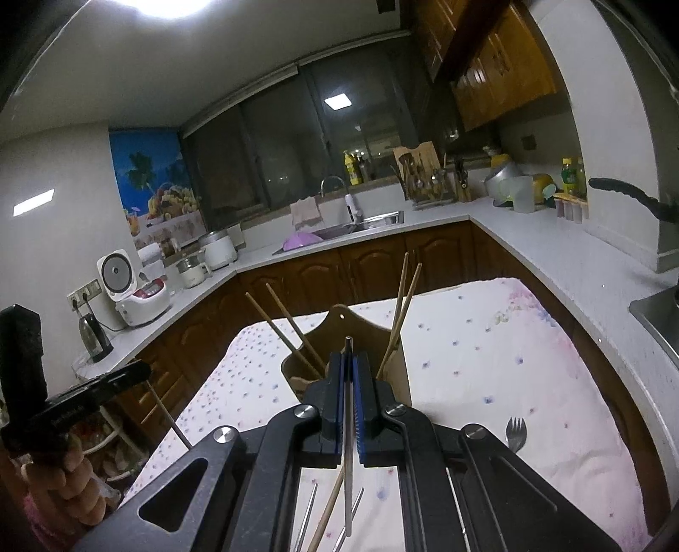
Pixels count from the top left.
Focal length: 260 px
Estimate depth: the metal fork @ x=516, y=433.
Approx. 24.6 cm

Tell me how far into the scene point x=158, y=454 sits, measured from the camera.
Approx. 35.2 cm

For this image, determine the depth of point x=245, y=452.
Approx. 6.1 cm

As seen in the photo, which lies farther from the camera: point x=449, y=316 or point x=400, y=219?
Point x=400, y=219

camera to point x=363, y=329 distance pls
Approx. 32.6 cm

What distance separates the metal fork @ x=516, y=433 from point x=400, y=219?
Approx. 132.0 cm

